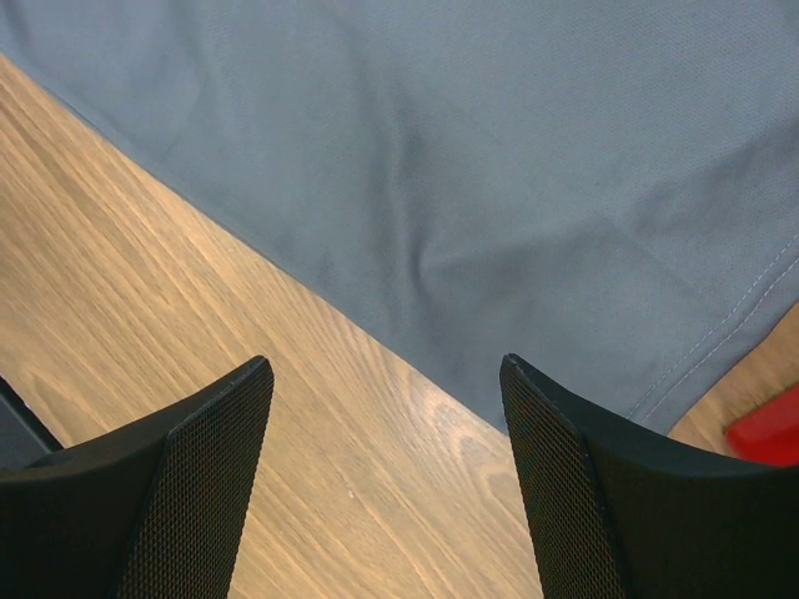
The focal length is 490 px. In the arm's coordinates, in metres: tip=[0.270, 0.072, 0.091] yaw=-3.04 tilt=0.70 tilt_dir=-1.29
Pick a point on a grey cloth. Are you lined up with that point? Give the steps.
Grey cloth: pixel (556, 184)
Where the gripper would land if lowered straight down: (414, 313)
Error right in the image ≈ 0.060 m
Error up in the image ≈ 0.057 m
Image right, in the arm's axes = (cos(yaw), sin(yaw)) = (cos(-3.04), sin(-3.04)) = (-0.995, -0.101)
Image up, in the arm's axes = (-sin(yaw), cos(yaw)) = (0.101, -0.995)
Move = error right · image right + error up · image up = 0.060 · (-0.995, -0.101) + 0.057 · (0.101, -0.995) = (-0.054, -0.063) m
Target = tip + move = (0.270, 0.072) + (-0.054, -0.063) = (0.216, 0.009) m
Distance to move = √((-0.054)² + (-0.063)²) = 0.083 m
Lined up (within 0.02 m)? 0.083 ≥ 0.02, so no
